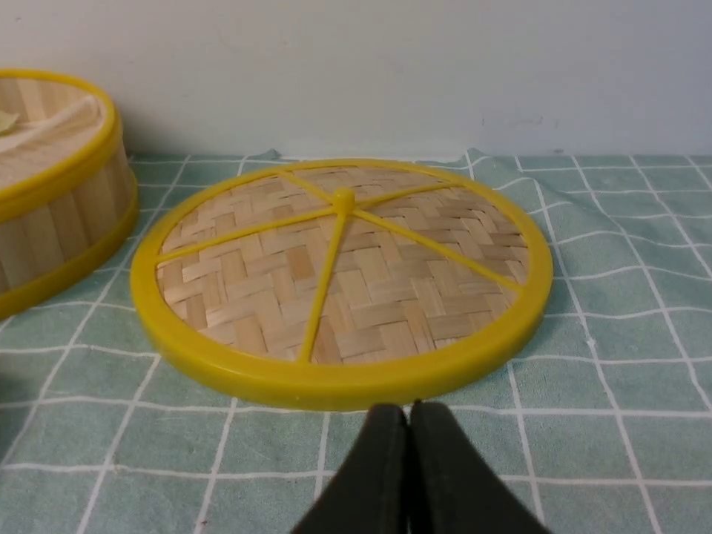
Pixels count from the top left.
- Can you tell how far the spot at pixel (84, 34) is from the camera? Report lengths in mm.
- The depth is 525 mm.
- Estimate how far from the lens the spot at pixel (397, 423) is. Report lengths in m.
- Approximately 0.104 m.
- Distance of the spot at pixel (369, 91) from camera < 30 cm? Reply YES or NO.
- NO
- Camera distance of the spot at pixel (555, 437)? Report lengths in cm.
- Estimated at 28.4 cm.
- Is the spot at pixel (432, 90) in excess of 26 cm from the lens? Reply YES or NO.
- YES
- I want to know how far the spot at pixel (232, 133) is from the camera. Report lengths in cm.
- Approximately 56.8 cm.
